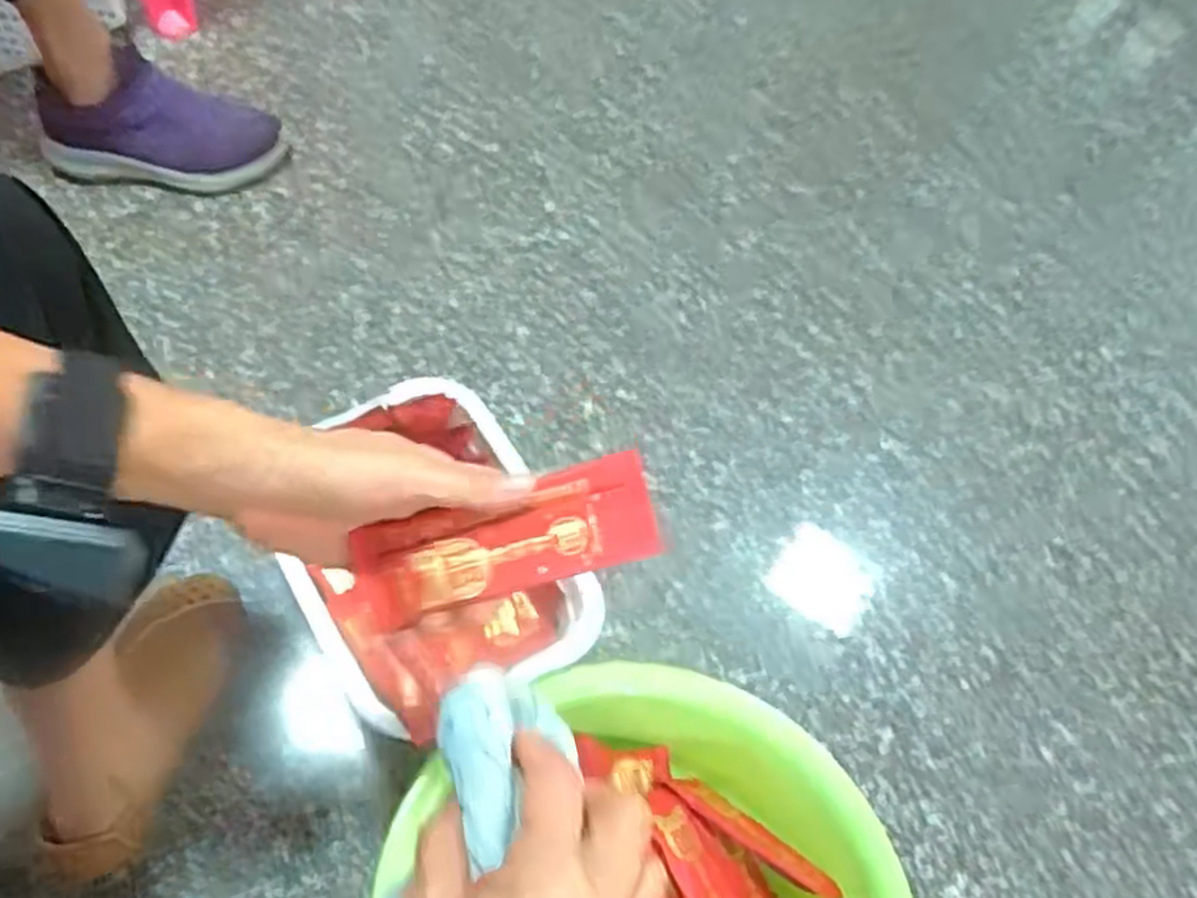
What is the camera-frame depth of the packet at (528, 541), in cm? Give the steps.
Edges: (352, 590), (653, 503)
True span parallel to the image plane ≈ 14.1 cm
Apparent span = √((653 − 352)² + (590 − 503)²) = 313 px
Focal length ≈ 850 px
Distance from the camera = focal length × true span ÷ apparent span = 850 × 14.1 ÷ 313 = 38.3 cm
